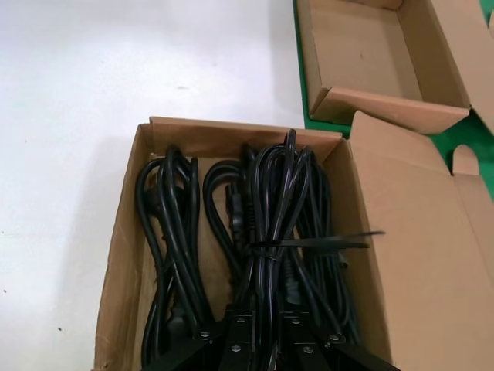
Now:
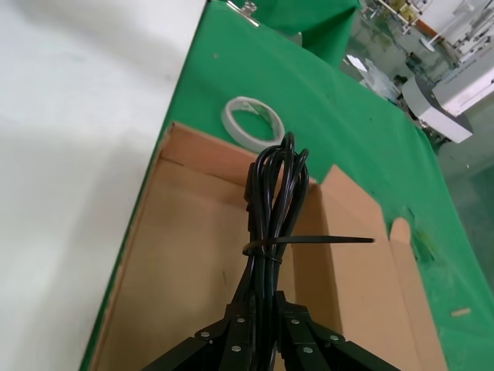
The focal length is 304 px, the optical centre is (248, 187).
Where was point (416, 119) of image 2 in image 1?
out of view
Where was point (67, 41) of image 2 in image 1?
out of view
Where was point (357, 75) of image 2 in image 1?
out of view
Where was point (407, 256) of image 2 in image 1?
out of view
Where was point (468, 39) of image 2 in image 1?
out of view
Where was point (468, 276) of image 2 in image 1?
out of view
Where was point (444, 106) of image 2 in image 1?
out of view
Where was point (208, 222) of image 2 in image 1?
[341, 26]
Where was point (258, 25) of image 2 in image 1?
out of view
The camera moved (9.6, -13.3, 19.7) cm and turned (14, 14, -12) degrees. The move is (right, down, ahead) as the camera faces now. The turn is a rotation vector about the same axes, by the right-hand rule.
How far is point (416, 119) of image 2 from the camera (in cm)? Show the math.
In image 1: out of view, so can't triangulate
Depth ≈ 271.1 cm
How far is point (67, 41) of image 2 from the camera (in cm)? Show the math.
In image 1: out of view, so can't triangulate
Depth ≈ 34.0 cm
